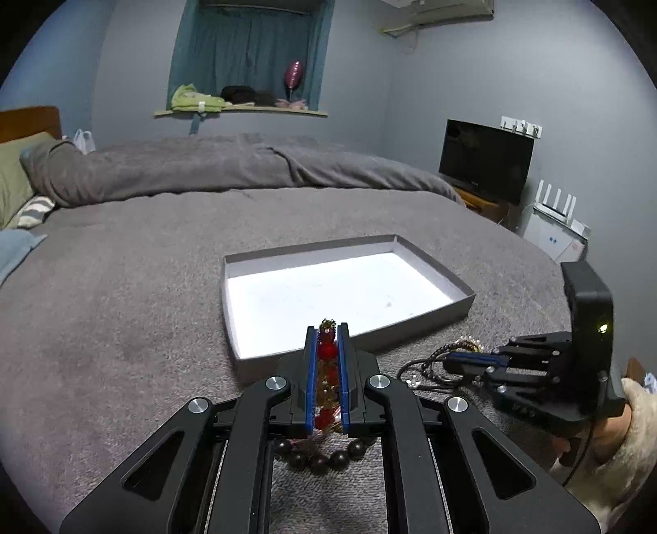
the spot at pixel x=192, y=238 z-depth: 42.9 centimetres
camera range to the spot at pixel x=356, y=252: 41.3 centimetres
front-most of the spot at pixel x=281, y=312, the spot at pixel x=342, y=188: the spot at pixel x=281, y=312
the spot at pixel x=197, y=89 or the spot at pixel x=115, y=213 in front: the spot at pixel x=115, y=213
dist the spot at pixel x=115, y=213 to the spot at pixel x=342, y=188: 73.2 centimetres
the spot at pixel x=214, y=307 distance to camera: 28.6 centimetres
